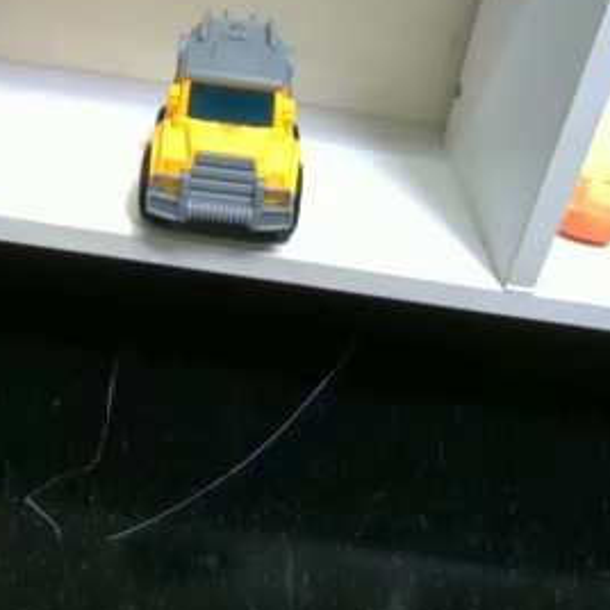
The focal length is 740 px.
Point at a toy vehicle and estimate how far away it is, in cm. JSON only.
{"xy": [221, 180], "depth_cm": 26.6}
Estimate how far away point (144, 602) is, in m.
0.264
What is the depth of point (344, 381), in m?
0.389
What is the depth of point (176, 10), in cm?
42.6
